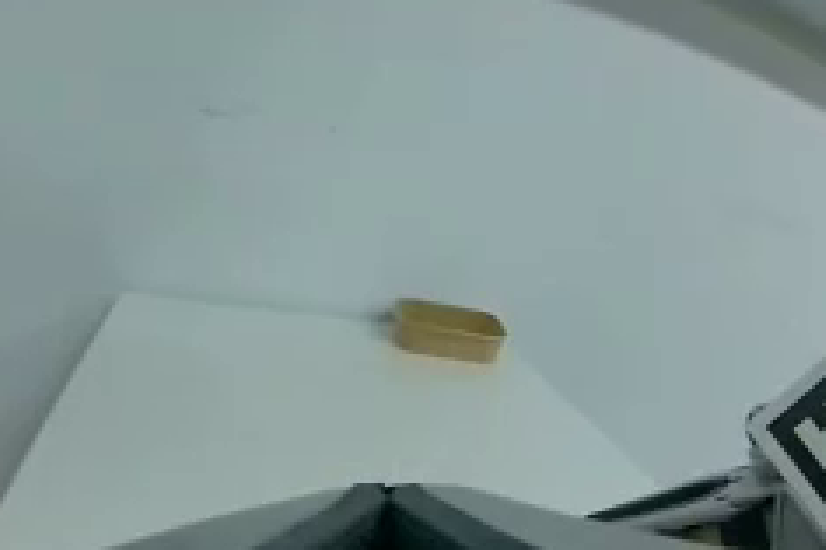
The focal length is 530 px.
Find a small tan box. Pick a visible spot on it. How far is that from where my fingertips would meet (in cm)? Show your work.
Where the fingertips would meet: pixel (413, 471), depth ≈ 11.0 cm
Small tan box: pixel (439, 331), depth ≈ 75.4 cm
Ahead = object depth − fingertip depth = 75.4 − 11.0 = 64.4 cm
Right of the fingertips ≈ 8.2 cm
Down from the fingertips ≈ 9.6 cm
Distance = √(ahead² + right² + down²) = √(64.4² + 8.2² + 9.6²) = 65.6 cm
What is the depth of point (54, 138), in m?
0.687
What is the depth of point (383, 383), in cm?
65.3
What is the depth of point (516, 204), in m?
0.870
